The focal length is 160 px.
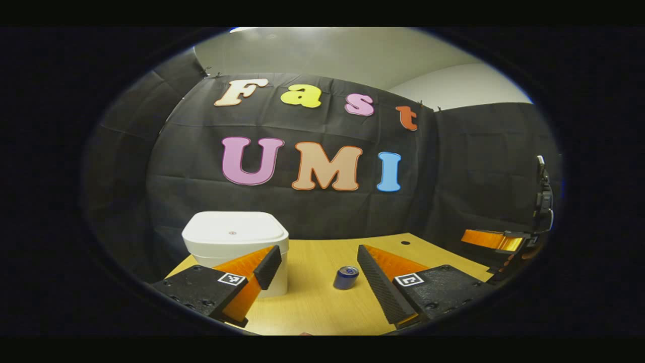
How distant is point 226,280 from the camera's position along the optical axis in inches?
2.48

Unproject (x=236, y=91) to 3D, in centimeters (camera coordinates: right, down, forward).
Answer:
(-52.8, -63.8, 71.5)

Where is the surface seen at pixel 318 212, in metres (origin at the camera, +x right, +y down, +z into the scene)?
(-0.022, 0.170, 0.816)

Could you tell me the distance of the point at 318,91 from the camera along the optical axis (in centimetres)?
82.2

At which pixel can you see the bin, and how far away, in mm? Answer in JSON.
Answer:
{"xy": [236, 247], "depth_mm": 225}

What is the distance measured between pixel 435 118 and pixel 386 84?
117.6 cm

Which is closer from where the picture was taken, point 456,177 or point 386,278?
point 386,278

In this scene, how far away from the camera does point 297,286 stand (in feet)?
1.345

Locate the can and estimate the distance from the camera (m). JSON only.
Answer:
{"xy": [345, 278], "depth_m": 0.388}

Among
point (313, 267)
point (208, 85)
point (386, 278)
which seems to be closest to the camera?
point (386, 278)

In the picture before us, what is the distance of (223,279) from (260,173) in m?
0.726

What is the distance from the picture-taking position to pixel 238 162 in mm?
709

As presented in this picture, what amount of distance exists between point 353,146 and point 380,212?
1.436ft

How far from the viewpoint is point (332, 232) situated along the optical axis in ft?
2.716

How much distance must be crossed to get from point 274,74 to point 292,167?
743mm

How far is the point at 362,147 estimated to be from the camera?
0.840m

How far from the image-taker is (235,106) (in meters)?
0.709

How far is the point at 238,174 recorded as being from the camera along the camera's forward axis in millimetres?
711

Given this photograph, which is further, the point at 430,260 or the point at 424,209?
the point at 424,209

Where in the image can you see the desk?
(312, 307)
